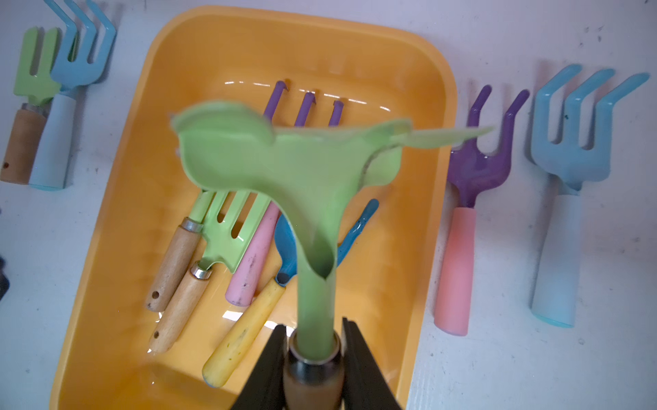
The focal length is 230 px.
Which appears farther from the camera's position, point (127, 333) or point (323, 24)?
point (127, 333)

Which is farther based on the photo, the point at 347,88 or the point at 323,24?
the point at 347,88

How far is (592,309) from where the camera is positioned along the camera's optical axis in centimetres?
20.2

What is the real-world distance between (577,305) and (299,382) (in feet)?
0.89

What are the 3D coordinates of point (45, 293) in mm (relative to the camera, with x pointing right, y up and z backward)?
(-298, -91, -250)

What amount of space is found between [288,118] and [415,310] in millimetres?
200

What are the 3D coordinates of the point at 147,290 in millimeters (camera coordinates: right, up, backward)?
(-176, -82, -236)

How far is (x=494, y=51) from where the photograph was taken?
0.23 m

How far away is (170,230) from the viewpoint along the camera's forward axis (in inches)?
9.66

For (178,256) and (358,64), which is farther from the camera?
(178,256)

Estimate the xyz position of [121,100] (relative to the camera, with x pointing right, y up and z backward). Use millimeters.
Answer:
(-226, 111, -264)

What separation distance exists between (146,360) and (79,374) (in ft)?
0.18

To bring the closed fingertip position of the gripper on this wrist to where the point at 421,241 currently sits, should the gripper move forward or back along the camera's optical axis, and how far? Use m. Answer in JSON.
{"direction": "forward", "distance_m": 0.072}

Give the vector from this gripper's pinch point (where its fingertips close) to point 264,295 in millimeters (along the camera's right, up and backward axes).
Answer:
(-53, -31, -127)

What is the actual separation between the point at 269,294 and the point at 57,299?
23.7cm

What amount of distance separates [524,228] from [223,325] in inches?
11.91

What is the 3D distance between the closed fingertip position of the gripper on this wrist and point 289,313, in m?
0.14

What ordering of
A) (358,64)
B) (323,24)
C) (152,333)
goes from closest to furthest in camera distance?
(323,24), (358,64), (152,333)

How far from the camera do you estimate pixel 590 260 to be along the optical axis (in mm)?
206

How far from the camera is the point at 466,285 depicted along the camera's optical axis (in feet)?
0.65

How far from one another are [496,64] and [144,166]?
35.5 cm

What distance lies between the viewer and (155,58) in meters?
0.20

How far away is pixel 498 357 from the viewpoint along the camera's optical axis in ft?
0.67

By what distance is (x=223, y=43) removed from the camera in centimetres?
21.9

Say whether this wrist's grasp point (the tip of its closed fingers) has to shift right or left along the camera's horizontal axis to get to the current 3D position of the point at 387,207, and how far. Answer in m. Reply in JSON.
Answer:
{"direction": "right", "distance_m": 0.066}

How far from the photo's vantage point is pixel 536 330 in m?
0.20

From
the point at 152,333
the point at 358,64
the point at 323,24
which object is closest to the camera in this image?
the point at 323,24
